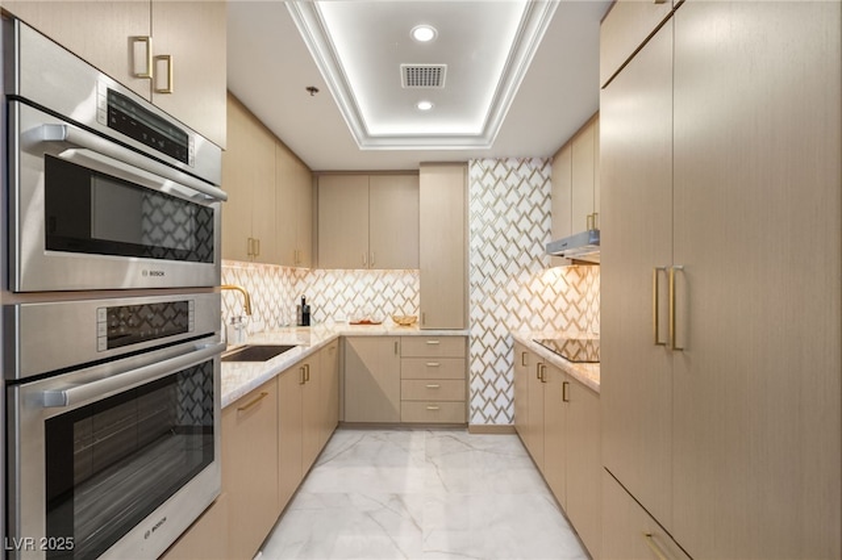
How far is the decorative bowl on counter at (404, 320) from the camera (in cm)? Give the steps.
Edge pixels: (392, 320), (417, 320)
True size ≈ 24.7 cm
Size in the image = 417 - 392 = 25 px
Focal length ≈ 400 px
Depth = focal length · true size / size in the image = 400 · 24.7 / 25 = 395.2 cm
